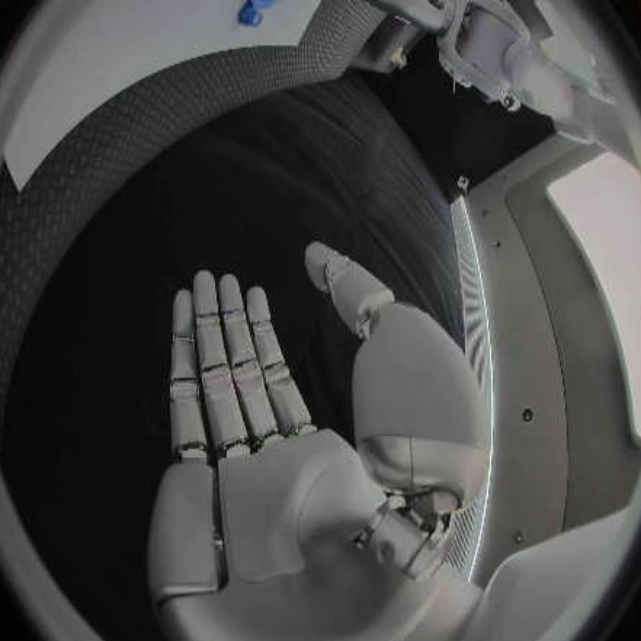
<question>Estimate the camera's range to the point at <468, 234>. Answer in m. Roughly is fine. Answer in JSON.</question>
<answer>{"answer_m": 2.19}</answer>
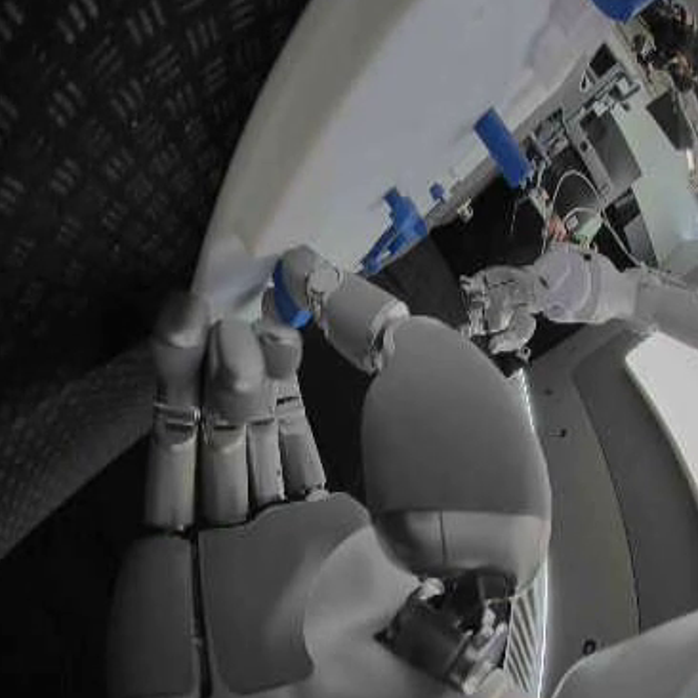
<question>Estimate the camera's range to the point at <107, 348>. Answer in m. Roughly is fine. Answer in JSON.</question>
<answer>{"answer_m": 0.07}</answer>
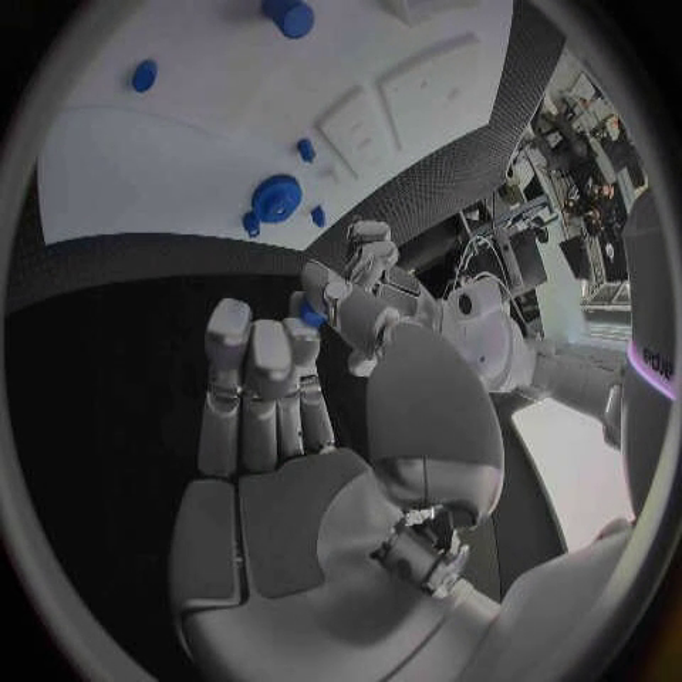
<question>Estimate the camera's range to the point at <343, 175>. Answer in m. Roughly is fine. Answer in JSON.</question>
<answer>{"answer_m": 0.22}</answer>
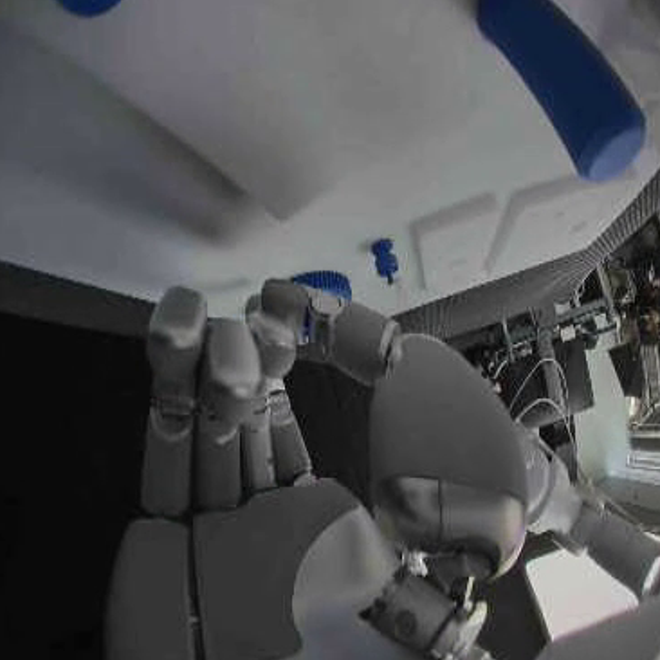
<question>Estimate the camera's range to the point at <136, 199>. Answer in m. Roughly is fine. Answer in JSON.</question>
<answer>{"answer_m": 0.07}</answer>
